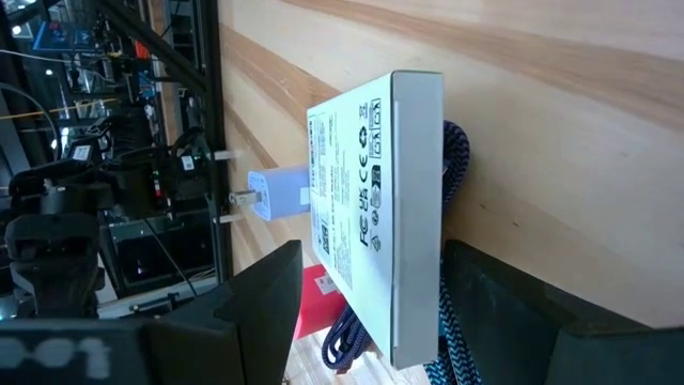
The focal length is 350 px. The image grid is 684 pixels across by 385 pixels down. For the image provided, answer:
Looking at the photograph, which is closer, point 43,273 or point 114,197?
point 43,273

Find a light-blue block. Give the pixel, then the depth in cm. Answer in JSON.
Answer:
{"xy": [273, 195], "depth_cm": 17.7}

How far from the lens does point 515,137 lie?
90 millimetres

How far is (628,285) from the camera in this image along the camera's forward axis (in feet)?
0.246

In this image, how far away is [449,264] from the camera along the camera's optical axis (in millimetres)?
101

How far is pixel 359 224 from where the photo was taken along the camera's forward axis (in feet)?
0.342

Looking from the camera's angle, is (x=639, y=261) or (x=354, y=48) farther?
(x=354, y=48)

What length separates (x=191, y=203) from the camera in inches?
20.17

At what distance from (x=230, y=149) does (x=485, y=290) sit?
12.23 inches

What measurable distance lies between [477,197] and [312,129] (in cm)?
7.9

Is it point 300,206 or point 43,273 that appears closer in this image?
point 300,206

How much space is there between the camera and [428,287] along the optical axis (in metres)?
0.089

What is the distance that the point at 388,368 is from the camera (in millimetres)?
172

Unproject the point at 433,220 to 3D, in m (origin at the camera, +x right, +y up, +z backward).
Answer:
(0.022, -0.006, -0.086)

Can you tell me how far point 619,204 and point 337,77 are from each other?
11.6 centimetres

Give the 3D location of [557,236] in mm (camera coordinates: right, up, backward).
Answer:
(53, -10, -86)

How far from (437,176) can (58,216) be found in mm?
364

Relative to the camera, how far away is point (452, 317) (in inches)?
4.61
